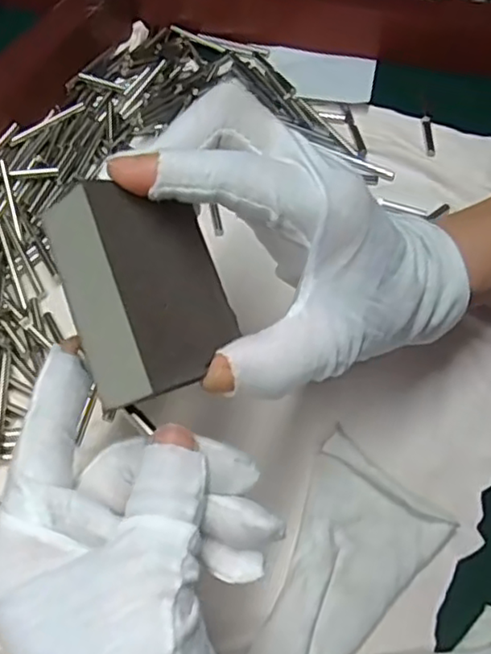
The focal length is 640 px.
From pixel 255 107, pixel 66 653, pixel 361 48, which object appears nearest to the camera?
pixel 66 653

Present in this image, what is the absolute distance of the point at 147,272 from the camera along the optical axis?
0.20 meters

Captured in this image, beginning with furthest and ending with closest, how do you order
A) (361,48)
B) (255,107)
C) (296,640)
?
(361,48)
(296,640)
(255,107)

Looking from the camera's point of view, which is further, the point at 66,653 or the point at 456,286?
the point at 456,286

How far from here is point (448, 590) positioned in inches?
10.37

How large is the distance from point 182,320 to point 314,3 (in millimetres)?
289

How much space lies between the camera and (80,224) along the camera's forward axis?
191 mm

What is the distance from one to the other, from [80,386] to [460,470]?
0.17m

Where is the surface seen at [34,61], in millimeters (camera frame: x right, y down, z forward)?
(-130, -165, 373)

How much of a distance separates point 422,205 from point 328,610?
215 mm

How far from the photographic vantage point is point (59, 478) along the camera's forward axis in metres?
0.19

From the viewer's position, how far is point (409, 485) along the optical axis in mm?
280

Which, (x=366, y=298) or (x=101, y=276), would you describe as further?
(x=366, y=298)

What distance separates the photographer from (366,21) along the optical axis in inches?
15.42

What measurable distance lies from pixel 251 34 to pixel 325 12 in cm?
5.6

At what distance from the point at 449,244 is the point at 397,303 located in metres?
0.04

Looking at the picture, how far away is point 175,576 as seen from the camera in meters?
0.16

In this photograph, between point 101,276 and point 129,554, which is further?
point 101,276

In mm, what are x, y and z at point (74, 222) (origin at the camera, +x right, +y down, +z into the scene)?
(-53, -33, 192)

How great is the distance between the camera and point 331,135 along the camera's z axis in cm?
38.0

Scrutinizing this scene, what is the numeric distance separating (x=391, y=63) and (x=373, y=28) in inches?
1.11

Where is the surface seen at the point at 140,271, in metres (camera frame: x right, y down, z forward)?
(-0.033, -0.018, 0.194)

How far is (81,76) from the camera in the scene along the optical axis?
38.5 centimetres
